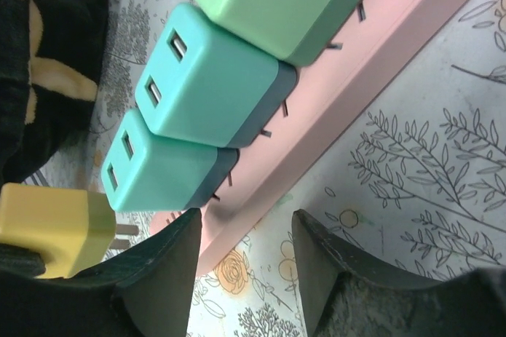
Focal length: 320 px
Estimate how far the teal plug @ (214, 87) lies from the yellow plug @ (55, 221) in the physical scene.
That's roughly 87 millimetres.

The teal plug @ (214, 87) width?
Close to 48 millimetres.

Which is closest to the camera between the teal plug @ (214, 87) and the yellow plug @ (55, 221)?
The teal plug is in front.

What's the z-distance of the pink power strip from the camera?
Around 100 millimetres.

